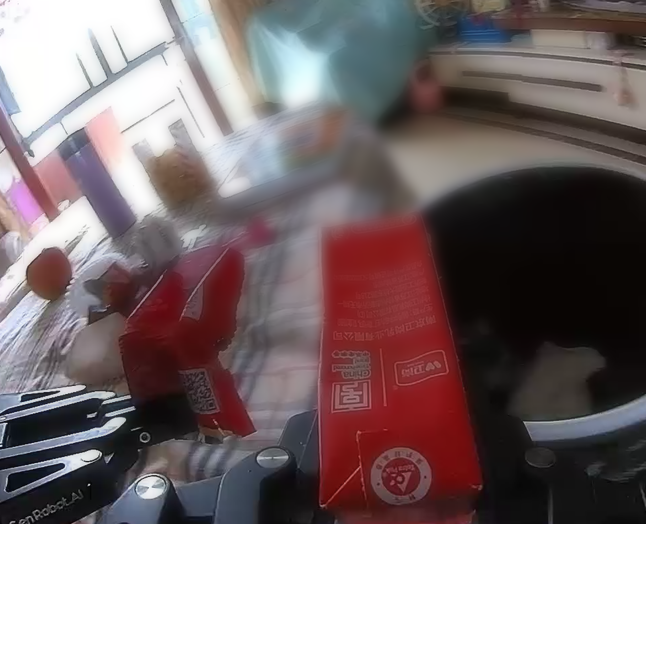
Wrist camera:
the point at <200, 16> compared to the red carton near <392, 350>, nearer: red carton near <392, 350>
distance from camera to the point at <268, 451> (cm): 8.2
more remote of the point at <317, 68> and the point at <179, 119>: point at <317, 68>
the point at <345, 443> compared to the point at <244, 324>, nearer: point at <345, 443>
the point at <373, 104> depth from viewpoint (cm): 179.1
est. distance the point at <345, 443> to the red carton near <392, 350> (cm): 2.4
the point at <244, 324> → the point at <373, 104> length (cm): 170.4
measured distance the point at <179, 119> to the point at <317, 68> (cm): 138.6
